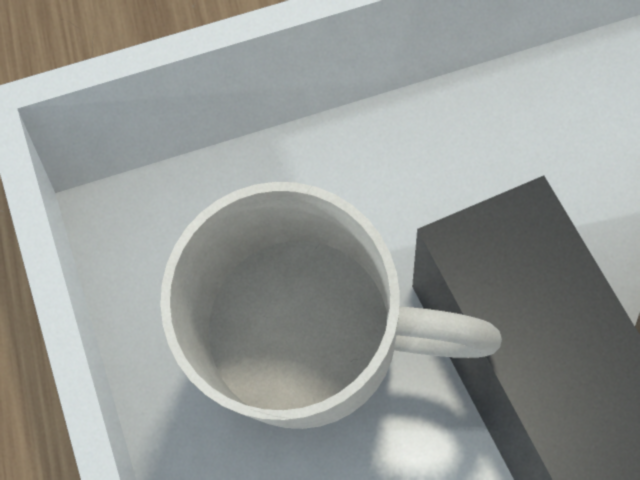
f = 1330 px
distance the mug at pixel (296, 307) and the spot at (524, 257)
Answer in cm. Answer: 9.1 centimeters
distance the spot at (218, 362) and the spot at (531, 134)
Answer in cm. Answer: 17.9 centimeters
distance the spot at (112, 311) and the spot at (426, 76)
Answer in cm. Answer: 17.6 centimeters
